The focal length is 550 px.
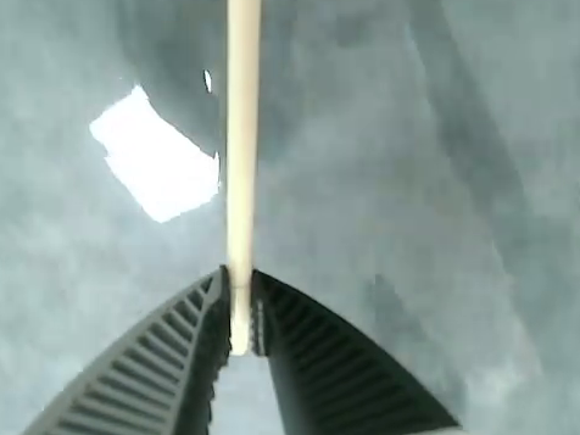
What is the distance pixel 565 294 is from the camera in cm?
18.4

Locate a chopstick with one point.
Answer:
[244, 87]

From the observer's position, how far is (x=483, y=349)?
7.83 inches

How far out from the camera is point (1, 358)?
176 millimetres

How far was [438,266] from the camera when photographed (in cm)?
17.0

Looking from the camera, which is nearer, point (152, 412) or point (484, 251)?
point (152, 412)

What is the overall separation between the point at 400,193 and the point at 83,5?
0.295ft

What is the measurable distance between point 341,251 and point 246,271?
46 mm

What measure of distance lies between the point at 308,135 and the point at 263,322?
4.7 cm

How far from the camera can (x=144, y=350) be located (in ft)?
0.321

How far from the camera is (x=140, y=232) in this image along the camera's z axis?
0.149 meters

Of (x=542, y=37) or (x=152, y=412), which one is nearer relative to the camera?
(x=152, y=412)

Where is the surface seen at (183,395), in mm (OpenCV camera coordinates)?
(-17, 28, 89)

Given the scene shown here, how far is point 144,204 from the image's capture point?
143 mm

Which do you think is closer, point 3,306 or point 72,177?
point 72,177

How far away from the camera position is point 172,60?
0.119 m

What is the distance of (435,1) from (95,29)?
2.84 inches

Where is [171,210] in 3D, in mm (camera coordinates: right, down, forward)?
(-32, -2, 145)
